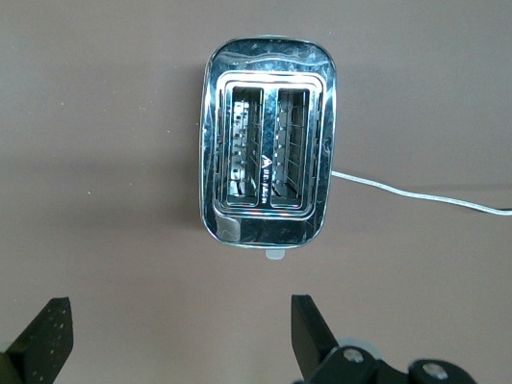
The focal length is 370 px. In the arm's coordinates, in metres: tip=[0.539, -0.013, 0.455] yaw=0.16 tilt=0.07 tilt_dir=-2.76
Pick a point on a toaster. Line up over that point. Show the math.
Toaster: at (269, 158)
Going straight down, the gripper lands at: (210, 186)
Error right in the picture ≈ 0.069 m
Error up in the picture ≈ 0.032 m
Picture right, in the arm's axes = (cos(yaw), sin(yaw)) = (cos(0.16), sin(0.16)) = (0.987, 0.159)
Picture up, in the arm's axes = (-sin(yaw), cos(yaw)) = (-0.159, 0.987)
Move = error right * picture right + error up * picture up = 0.069 * (0.987, 0.159) + 0.032 * (-0.159, 0.987) = (0.063, 0.043) m
New position = tip + move = (0.539, -0.013) + (0.063, 0.043) = (0.602, 0.030) m
Distance to move = sqrt(0.063^2 + 0.043^2) = 0.076 m
Lined up to begin with (within 0.02 m)? 0.076 >= 0.02, so no
